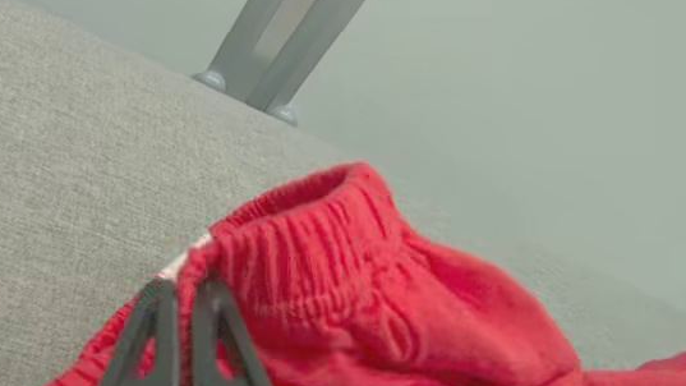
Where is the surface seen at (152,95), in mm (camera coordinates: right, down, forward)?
(-90, -48, 294)

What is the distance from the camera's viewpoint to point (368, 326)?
0.434 feet

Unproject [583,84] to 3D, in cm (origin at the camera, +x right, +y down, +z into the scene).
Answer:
(24.1, -10.9, 75.3)

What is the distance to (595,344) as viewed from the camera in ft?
1.281

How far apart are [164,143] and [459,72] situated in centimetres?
49.5

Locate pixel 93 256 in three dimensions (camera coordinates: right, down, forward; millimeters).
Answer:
(-78, 19, 187)

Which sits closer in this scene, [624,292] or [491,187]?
[624,292]

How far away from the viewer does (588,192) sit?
34.17 inches

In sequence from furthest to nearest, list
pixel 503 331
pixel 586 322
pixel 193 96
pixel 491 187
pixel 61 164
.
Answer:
pixel 491 187 → pixel 586 322 → pixel 193 96 → pixel 61 164 → pixel 503 331

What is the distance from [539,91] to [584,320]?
388 mm

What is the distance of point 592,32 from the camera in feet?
2.340

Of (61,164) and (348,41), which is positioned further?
(348,41)

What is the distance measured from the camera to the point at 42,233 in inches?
7.07

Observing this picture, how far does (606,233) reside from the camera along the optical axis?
92.9 centimetres

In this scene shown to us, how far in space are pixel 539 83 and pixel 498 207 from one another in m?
0.175

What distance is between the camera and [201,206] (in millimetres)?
243

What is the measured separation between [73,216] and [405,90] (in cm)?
54.8

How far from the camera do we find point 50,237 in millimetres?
181

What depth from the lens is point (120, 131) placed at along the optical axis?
248 millimetres

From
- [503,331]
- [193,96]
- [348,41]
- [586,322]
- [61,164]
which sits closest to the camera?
[503,331]

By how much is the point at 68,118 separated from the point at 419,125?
1.793ft

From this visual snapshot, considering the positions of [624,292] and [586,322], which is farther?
[624,292]

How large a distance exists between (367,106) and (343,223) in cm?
58.8
